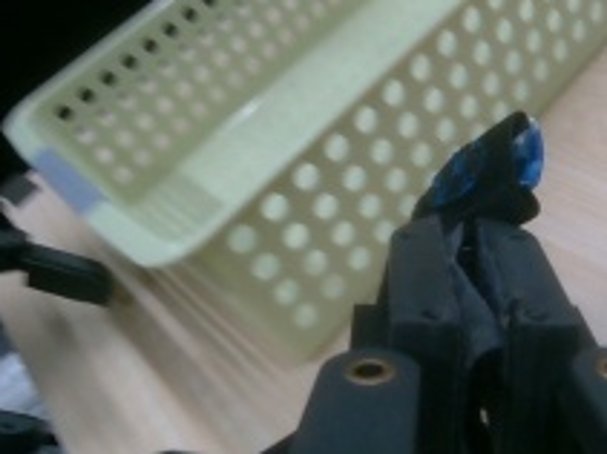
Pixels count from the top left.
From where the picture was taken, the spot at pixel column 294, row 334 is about 239 mm away.
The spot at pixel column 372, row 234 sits 242 mm from the camera.
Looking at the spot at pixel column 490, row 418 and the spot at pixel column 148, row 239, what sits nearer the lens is the spot at pixel column 490, row 418.
